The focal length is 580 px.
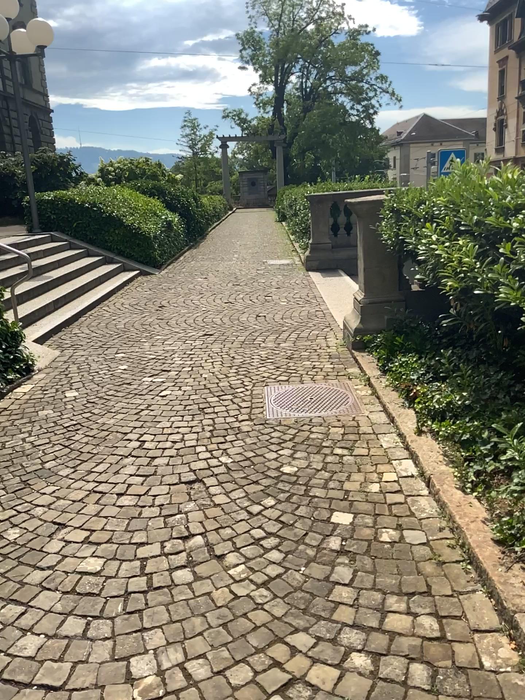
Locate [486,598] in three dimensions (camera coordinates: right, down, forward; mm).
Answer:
(828, 942, 2135)

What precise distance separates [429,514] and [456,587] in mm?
535

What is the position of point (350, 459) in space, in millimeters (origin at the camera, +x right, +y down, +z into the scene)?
(516, 681, 3381)

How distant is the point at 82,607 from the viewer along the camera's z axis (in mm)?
2232

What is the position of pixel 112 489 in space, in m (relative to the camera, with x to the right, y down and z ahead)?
(-0.80, 0.79, 3.13)

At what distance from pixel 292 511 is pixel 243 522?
0.26 metres

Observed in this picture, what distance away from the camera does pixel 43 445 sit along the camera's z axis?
3.76 meters

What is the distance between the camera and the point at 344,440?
3639 mm

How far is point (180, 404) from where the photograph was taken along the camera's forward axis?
4457 millimetres

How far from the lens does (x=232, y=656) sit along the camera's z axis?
197cm

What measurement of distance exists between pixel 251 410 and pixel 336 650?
2359 millimetres

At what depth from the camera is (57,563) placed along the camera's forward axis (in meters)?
2.51

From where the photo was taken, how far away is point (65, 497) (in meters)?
3.06

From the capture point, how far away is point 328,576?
92.4 inches

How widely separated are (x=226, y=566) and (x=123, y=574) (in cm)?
43

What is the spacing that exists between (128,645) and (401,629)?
960 millimetres

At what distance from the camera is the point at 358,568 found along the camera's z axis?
239cm
